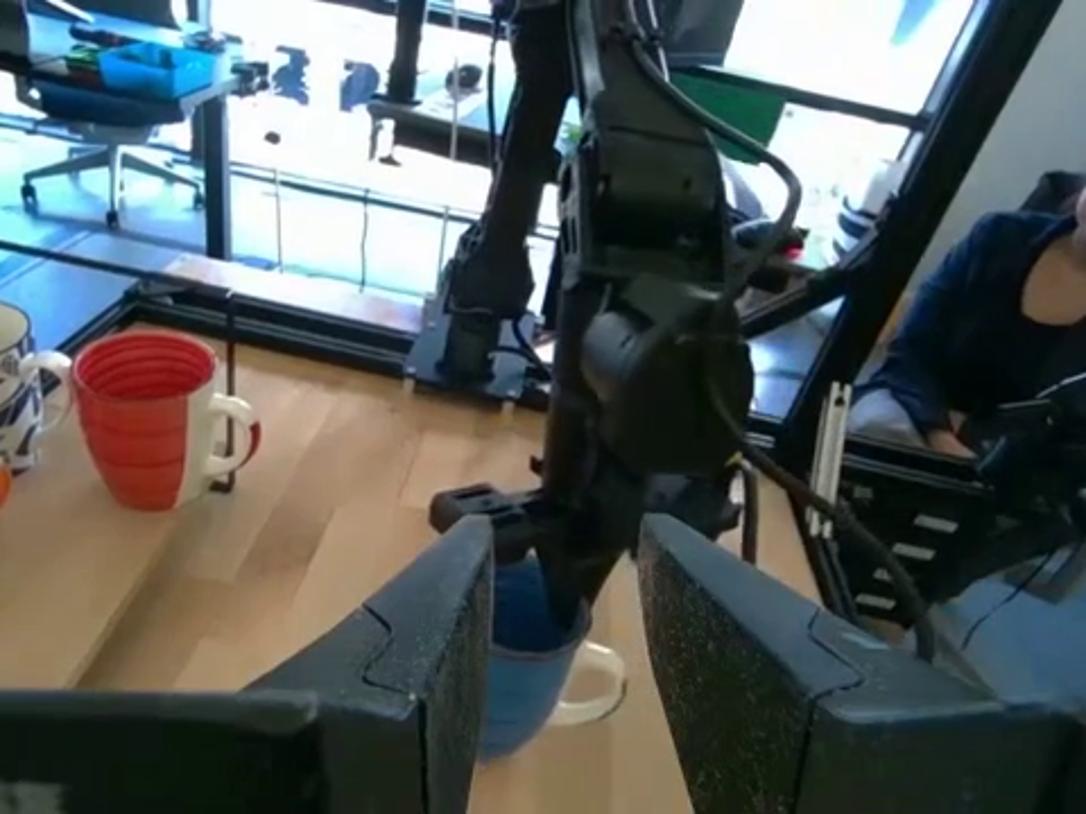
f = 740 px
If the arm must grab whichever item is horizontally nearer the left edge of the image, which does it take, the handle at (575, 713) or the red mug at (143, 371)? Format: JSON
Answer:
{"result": "the red mug"}
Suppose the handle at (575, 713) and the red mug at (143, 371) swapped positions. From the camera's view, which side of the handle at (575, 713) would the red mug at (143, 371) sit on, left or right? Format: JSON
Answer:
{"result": "right"}
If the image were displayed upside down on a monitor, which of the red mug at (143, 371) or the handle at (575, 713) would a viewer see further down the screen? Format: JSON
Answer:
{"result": "the red mug"}
